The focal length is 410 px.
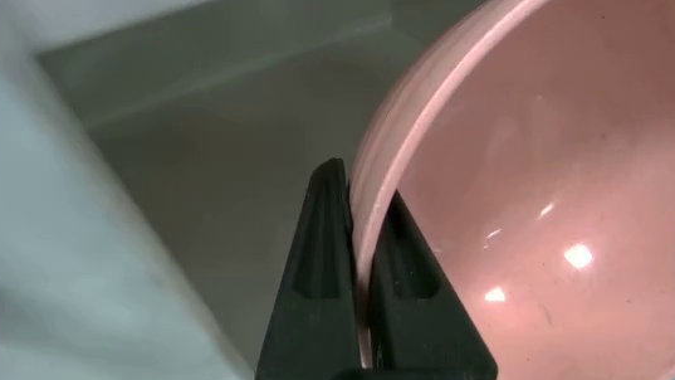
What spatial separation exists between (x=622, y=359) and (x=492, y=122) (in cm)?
10.6

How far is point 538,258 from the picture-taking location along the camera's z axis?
171 mm

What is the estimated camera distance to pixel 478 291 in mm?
168

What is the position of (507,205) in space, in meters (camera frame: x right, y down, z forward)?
(0.068, 0.007, 0.166)

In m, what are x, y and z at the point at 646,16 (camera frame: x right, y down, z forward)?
(0.090, -0.050, 0.124)

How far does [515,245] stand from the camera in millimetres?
171

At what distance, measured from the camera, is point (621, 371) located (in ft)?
0.519

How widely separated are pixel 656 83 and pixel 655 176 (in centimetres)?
3.7

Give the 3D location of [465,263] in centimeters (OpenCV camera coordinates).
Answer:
(5.2, 3.0, 16.7)

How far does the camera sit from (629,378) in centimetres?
15.7

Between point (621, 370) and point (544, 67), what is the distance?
119 mm

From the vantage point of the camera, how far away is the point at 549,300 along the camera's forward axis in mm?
169

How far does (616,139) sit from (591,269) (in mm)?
53

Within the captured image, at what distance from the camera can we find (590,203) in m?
0.166

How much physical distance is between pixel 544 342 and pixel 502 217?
53 mm

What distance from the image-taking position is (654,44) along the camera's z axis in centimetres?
13.1

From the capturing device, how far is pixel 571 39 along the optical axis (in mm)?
130

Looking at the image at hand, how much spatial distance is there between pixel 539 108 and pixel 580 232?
5.6 cm
